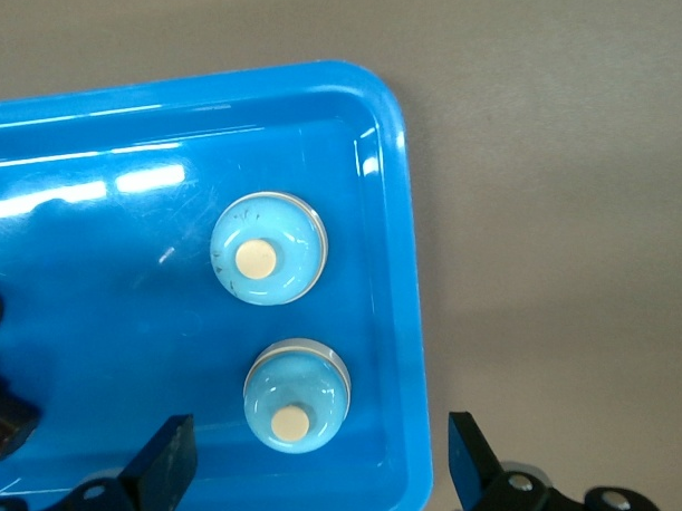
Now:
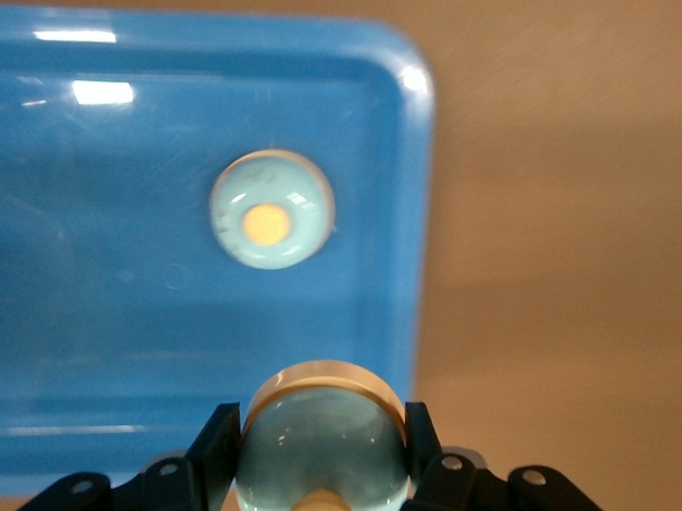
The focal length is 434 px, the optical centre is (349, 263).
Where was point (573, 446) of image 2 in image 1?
[639, 487]
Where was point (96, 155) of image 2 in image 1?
[112, 216]
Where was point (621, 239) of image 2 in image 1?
[643, 242]
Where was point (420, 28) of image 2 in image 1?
[392, 63]
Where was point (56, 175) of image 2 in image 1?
[80, 238]
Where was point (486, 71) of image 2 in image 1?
[463, 92]
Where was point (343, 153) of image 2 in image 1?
[333, 188]
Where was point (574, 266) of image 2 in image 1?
[595, 276]
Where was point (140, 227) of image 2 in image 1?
[153, 278]
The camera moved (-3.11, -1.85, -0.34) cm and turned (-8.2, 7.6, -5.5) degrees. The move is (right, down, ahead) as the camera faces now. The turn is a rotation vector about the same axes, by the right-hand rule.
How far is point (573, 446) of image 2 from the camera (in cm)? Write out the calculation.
In image 1: (639, 487)
Lens distortion: small
With the camera's turn undone = (639, 487) rotated by (8.2, -7.6, 5.5) degrees = (531, 421)
Disparity in x = 531 − 573 = -42 px
Pixels from centre = 531 − 349 = 182 px
Depth = (focal length × move right − pixels from centre × move ahead) ÷ disparity = (434 × (-3.11) − 182 × (-0.34)) ÷ (-42) = (-1349.74 − (-61.88)) ÷ (-42) = -1287.86 ÷ (-42) = 30.7 cm
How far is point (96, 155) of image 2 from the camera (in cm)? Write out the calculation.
In image 1: (112, 216)
Lens distortion: small
With the camera's turn undone = (112, 216) rotated by (8.2, -7.6, 5.5) degrees = (31, 116)
Disparity in x = 31 − 96 = -65 px
Pixels from centre = 31 − 349 = -318 px
Depth = (focal length × move right − pixels from centre × move ahead) ÷ disparity = (434 × (-3.11) − (-318) × (-0.34)) ÷ (-65) = (-1349.74 − 108.12) ÷ (-65) = -1457.86 ÷ (-65) = 22.4 cm
